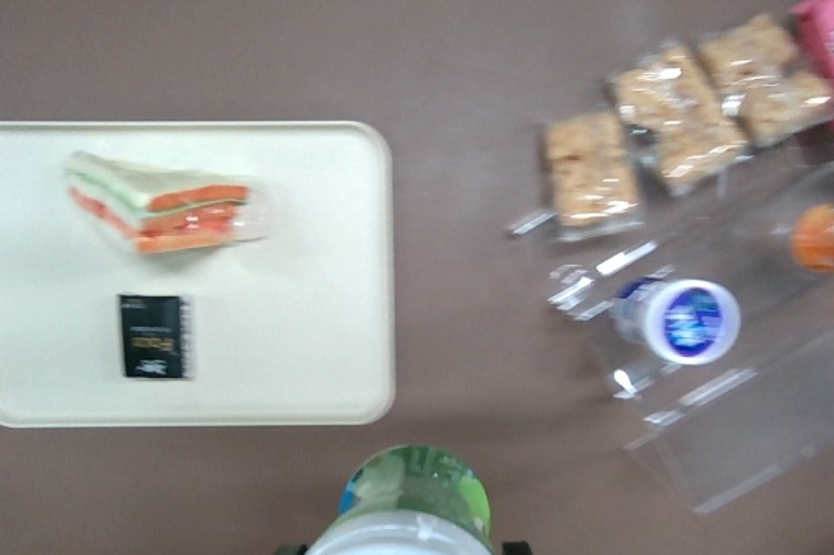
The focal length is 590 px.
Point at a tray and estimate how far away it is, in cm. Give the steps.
Pixel: (291, 309)
Edge pixels: (173, 123), (173, 424)
Size in the image = 424 - 123 = 301 px
Real size ≈ 26.9 cm
Distance = focal length · real size / size in the image = 590 · 26.9 / 301 = 52.7 cm
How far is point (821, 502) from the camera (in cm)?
57.3
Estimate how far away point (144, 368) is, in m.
0.526
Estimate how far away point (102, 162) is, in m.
0.480
